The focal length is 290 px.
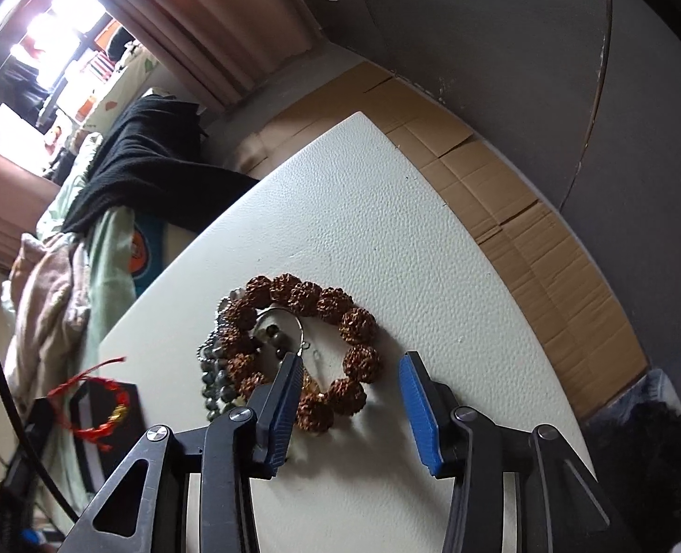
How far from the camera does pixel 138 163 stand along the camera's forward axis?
544 millimetres

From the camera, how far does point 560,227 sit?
478 millimetres

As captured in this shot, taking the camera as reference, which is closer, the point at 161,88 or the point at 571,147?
the point at 571,147

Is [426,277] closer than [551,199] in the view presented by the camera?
Yes

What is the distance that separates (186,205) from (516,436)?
0.788 m

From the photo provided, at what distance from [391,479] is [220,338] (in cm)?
12.0

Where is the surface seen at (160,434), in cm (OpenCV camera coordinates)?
(-5.4, 4.6, 6.3)

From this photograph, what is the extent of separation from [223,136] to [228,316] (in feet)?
4.426

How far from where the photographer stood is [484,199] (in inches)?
22.65

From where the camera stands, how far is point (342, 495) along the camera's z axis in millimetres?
118

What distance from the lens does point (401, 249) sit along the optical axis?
147 mm

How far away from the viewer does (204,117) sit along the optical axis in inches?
47.13

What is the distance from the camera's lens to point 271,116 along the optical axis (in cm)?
106.2

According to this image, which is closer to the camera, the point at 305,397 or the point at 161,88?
the point at 305,397

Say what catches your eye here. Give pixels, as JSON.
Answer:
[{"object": "silver ring", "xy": [281, 328]}, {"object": "brown bead bracelet", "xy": [316, 340]}, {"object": "grey bead strand", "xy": [223, 378]}]

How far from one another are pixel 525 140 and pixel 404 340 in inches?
22.88

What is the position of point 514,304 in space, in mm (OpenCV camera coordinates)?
(78, 12, 112)

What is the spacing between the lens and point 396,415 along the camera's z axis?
122 mm
